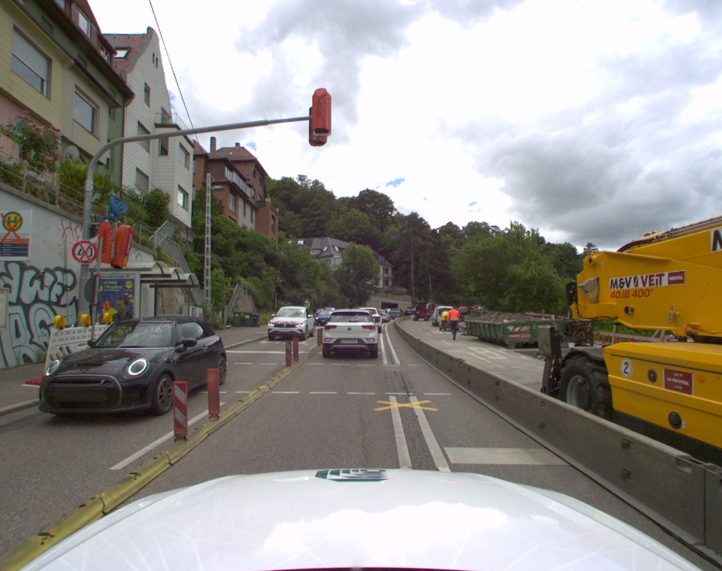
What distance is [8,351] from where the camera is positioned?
951 centimetres

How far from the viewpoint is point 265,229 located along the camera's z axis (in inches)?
2396

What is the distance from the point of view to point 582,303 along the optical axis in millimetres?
6177

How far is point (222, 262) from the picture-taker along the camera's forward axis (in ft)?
99.1

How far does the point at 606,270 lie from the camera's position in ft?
19.6

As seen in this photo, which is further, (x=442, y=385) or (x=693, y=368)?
(x=442, y=385)

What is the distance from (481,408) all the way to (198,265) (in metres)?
25.1

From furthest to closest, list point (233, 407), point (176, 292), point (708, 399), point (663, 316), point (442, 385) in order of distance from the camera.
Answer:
point (176, 292) → point (442, 385) → point (233, 407) → point (663, 316) → point (708, 399)

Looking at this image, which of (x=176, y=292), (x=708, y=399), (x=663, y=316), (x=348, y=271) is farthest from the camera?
(x=348, y=271)

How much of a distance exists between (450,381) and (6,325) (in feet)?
31.9

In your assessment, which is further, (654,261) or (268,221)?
(268,221)

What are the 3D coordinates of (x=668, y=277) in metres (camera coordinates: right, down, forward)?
(3.38, -0.08, 4.93)

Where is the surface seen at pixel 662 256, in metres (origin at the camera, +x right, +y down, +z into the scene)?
(3.34, -0.31, 4.97)

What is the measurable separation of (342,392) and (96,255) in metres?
7.29

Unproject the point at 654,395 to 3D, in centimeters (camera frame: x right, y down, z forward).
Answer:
(263, 98, 395)

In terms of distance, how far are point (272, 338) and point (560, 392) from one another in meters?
17.3

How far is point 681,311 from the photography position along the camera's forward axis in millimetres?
4734

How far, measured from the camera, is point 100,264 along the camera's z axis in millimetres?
10540

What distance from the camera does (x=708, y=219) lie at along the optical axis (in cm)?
467

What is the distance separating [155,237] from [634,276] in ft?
71.2

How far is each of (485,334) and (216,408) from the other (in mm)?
16098

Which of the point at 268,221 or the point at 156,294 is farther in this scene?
the point at 268,221

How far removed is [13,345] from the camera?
381 inches
